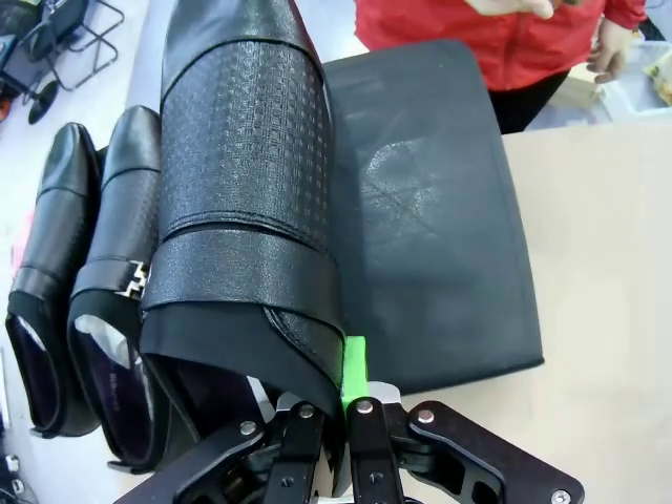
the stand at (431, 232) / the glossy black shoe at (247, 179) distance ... 16.8 cm.
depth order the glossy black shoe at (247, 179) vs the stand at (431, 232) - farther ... The stand.
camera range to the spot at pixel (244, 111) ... 12.2 cm.
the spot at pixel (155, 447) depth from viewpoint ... 19.1 cm.
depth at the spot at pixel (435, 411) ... 9.8 cm.
